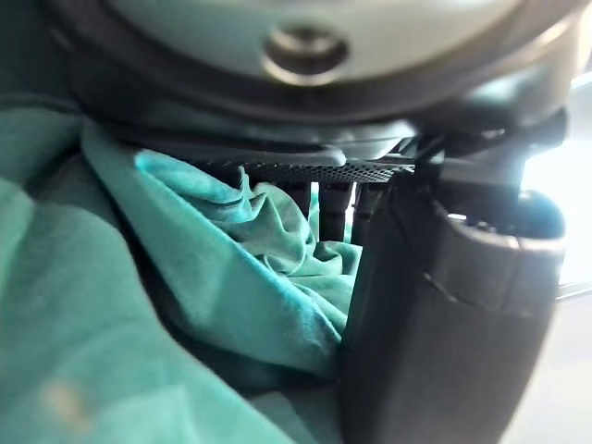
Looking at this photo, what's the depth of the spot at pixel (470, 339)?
2.0 inches, roughly.
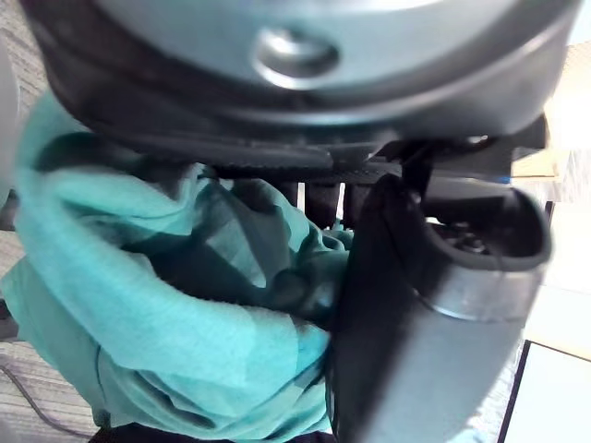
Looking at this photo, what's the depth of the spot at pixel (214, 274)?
2.8 inches, roughly.
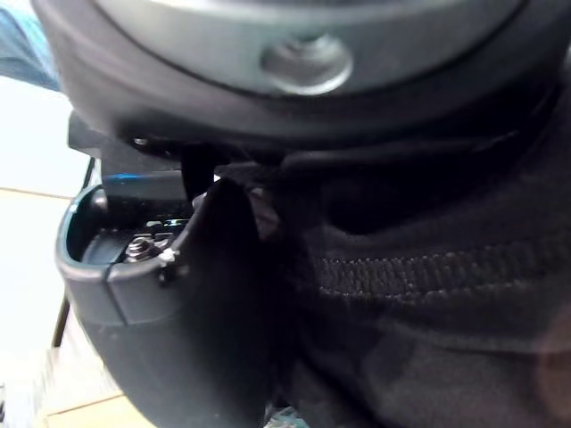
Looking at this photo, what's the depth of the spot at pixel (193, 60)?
1.8 inches, roughly.
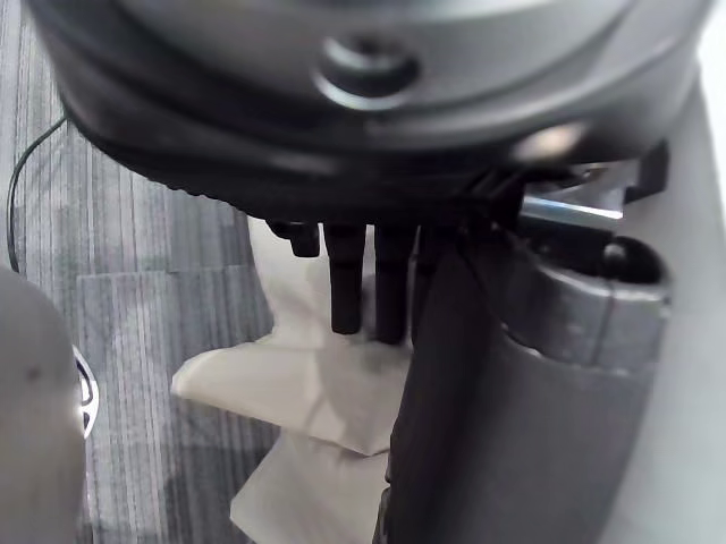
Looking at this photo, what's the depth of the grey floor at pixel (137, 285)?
20.1 inches, roughly.
